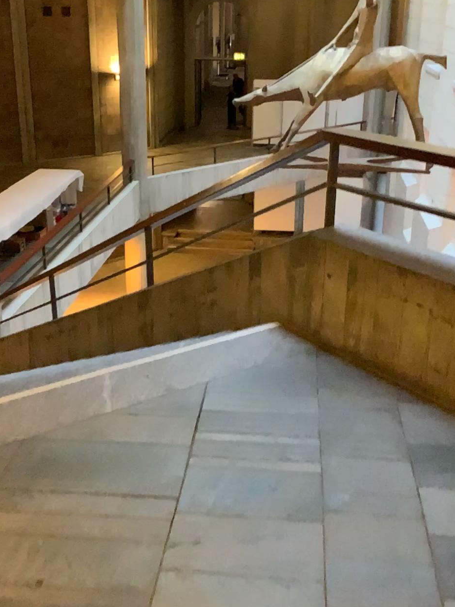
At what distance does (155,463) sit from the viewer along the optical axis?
2.66 meters

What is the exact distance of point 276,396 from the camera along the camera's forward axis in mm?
3104

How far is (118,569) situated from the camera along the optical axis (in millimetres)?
2168

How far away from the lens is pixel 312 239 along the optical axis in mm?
3602

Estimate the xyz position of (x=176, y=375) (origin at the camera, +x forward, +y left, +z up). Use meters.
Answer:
(3.27, 0.21, -0.30)

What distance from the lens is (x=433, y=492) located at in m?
2.50

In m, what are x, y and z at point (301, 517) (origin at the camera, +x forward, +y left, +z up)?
(2.38, -0.22, -0.64)

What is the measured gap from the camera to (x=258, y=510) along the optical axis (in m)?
2.41

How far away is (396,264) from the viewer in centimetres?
320

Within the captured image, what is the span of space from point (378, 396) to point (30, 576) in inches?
60.7

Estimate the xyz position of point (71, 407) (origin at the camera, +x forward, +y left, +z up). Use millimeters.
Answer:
(3013, 601, -400)

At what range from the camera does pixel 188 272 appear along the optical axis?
184 inches

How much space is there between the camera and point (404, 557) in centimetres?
222
